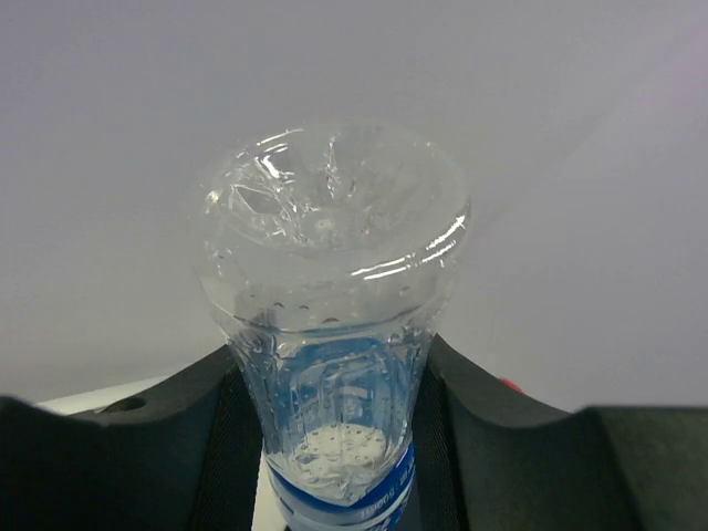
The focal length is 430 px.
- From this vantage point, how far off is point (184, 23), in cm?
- 23.4cm
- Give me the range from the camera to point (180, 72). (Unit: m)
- 0.254m
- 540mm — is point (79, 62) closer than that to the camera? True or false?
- True
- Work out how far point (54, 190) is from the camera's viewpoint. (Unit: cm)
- 26.4cm
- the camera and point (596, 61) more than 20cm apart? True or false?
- True
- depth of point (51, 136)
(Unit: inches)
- 9.4in
